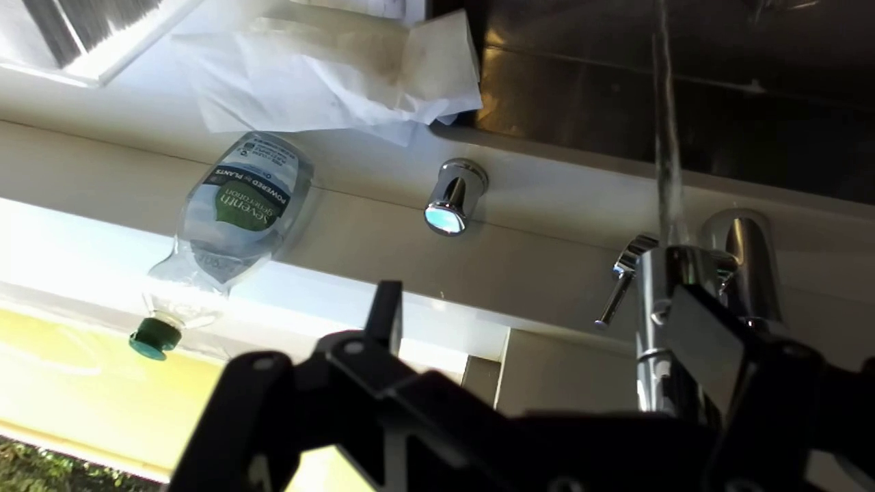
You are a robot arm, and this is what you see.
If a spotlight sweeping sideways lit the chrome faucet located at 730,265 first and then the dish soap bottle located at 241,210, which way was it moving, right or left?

Left

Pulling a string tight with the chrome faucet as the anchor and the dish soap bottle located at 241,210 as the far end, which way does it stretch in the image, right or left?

Left

